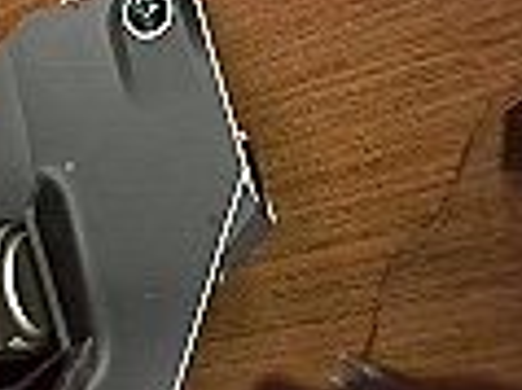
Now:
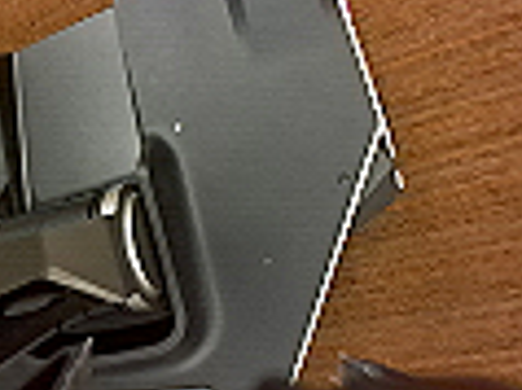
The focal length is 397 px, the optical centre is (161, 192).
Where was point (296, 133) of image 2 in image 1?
[173, 176]
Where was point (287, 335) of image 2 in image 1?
[163, 364]
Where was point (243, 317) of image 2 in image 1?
[124, 349]
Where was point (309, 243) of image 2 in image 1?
[182, 279]
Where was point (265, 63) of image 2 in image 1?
[147, 108]
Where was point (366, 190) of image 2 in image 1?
[232, 231]
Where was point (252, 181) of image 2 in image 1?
[133, 221]
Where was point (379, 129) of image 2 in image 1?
[243, 177]
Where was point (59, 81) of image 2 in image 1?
out of view
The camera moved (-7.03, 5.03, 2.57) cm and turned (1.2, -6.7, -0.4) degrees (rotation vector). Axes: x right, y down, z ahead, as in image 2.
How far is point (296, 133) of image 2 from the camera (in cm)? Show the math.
Match in image 1: (173, 176)
Lens distortion: small
With the camera's turn undone = (173, 176) rotated by (-1.2, 6.7, 0.4) degrees = (220, 184)
Disparity in x = 220 − 296 = -76 px
Pixels from centre = 220 − 161 = 59 px
Depth = (focal length × move right − pixels from centre × move ahead) / disparity = (397 × (-7.03) − 59 × 2.57) / (-76) = (-2790.91 − 151.63) / (-76) = -2942.54 / (-76) = 38.7 cm
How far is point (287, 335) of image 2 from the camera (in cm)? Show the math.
Match in image 1: (163, 364)
Lens distortion: small
With the camera's turn undone = (163, 364) rotated by (-1.2, 6.7, 0.4) degrees = (209, 375)
Disparity in x = 209 − 287 = -78 px
Pixels from centre = 209 − 161 = 48 px
Depth = (focal length × move right − pixels from centre × move ahead) / disparity = (397 × (-7.03) − 48 × 2.57) / (-78) = (-2790.91 − 123.36) / (-78) = -2914.27 / (-78) = 37.4 cm
